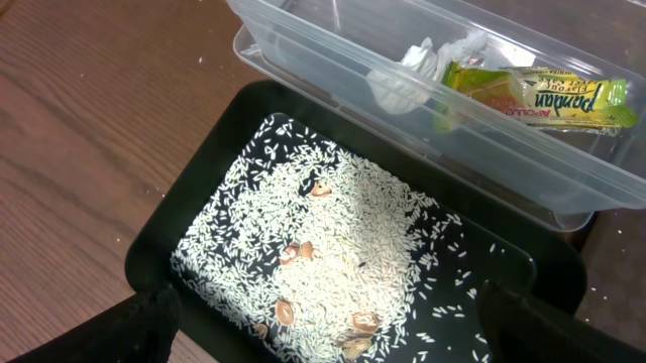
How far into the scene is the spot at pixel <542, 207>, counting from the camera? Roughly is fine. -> 24 centimeters.
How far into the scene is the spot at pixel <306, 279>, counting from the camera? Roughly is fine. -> 25 centimeters.
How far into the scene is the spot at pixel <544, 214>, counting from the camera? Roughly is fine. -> 24 centimeters.
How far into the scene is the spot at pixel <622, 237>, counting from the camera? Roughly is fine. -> 23 centimeters.
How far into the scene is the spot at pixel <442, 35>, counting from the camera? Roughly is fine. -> 29 centimeters.
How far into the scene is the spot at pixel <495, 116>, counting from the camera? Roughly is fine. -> 17 centimeters.
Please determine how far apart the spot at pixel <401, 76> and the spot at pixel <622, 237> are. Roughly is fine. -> 20 centimeters.
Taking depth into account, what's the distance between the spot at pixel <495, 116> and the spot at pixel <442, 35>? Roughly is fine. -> 16 centimeters.
